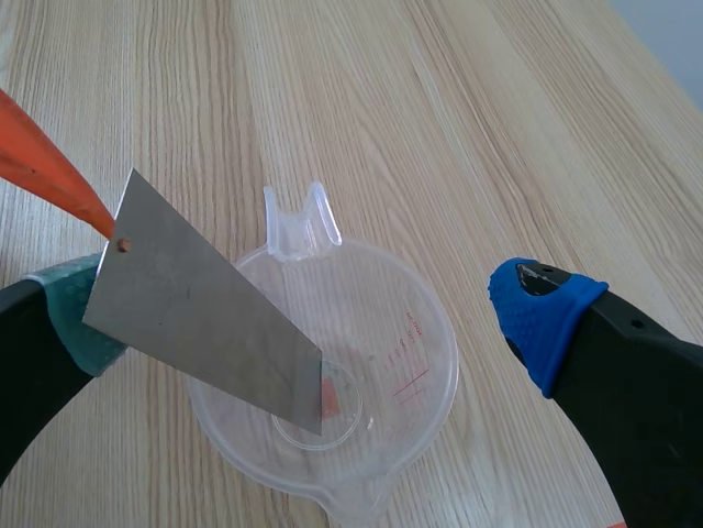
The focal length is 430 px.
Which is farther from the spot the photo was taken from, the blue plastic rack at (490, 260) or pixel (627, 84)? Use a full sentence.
There isn't a blue plastic rack in this view.

